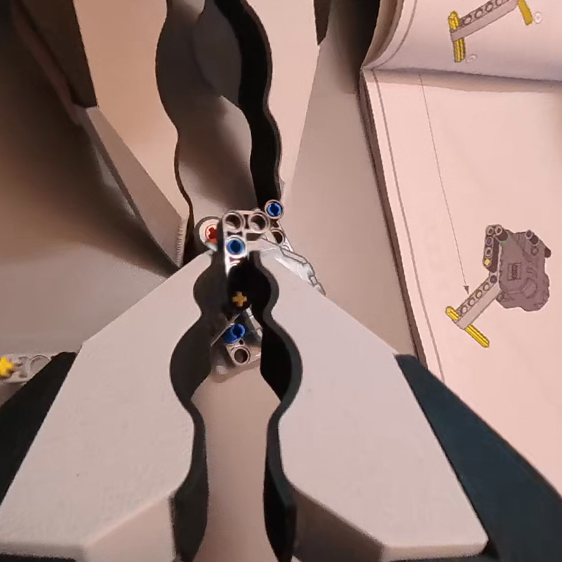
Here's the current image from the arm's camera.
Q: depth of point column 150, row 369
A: 3.5 inches
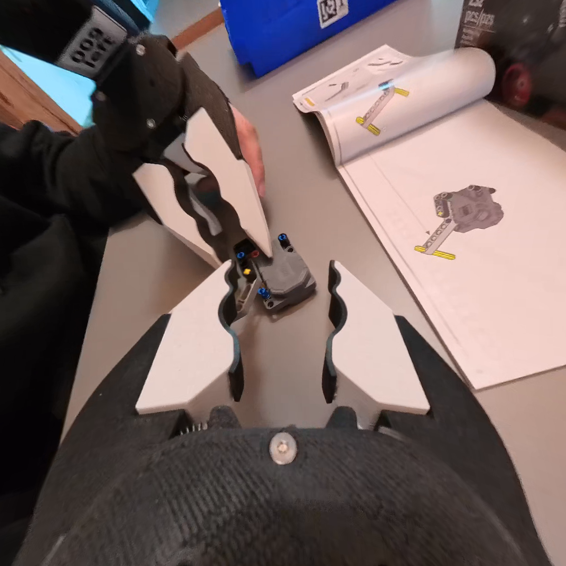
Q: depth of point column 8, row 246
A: 9.2 inches
